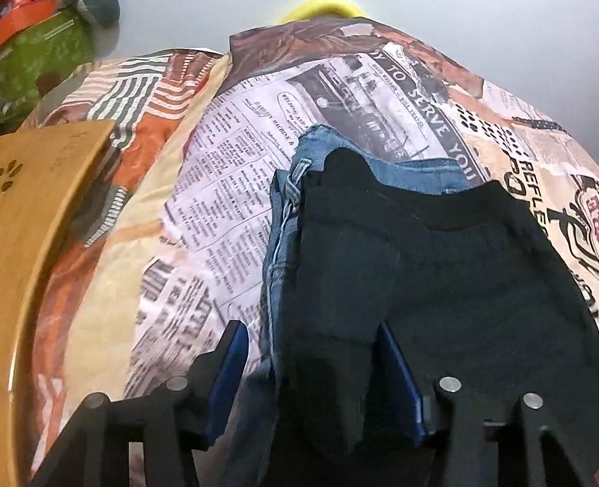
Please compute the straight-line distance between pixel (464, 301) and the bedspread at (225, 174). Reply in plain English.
approx 7.7 inches
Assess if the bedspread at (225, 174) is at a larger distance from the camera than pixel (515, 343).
yes
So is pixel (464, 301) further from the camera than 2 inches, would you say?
yes
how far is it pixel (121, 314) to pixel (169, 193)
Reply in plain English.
Straight line: 4.3 inches.
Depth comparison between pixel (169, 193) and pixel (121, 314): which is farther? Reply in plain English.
Pixel (169, 193).
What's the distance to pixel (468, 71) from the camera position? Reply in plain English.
It's 13.9 inches away.
